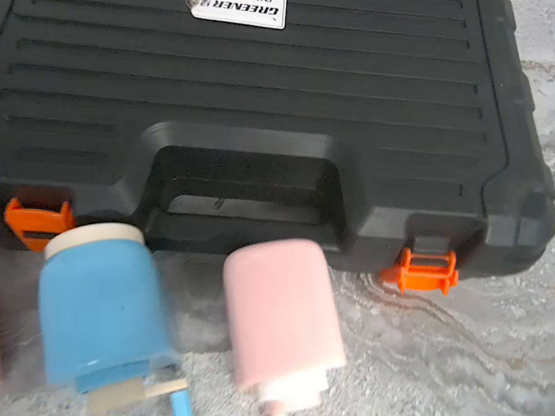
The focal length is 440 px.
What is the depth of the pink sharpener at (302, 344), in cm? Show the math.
Physical size ≈ 5.2 cm
Edge pixels: (234, 356), (341, 338)
Size in the image = √((341 - 234)² + (356 - 338)²) = 109 px
Depth = focal length · physical size / size in the image = 440 · 5.2 / 109 = 21.0 cm
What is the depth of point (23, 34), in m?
0.261
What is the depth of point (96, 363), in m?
0.194
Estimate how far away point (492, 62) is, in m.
0.282
